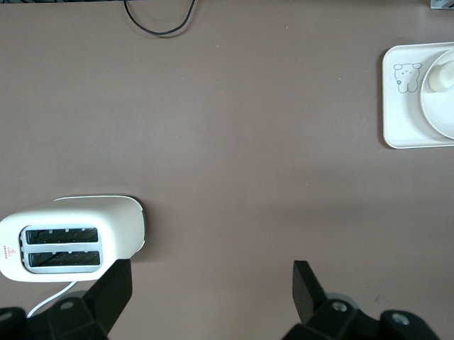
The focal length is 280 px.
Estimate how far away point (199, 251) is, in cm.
63.4
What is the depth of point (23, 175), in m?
0.63
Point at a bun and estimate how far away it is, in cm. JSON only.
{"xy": [441, 74], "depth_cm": 56.4}
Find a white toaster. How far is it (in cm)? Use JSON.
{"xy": [70, 236], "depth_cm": 52.4}
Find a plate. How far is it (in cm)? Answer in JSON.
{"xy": [441, 112], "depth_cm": 60.0}
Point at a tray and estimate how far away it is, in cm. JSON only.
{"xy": [401, 120], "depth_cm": 60.2}
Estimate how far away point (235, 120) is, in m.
0.61
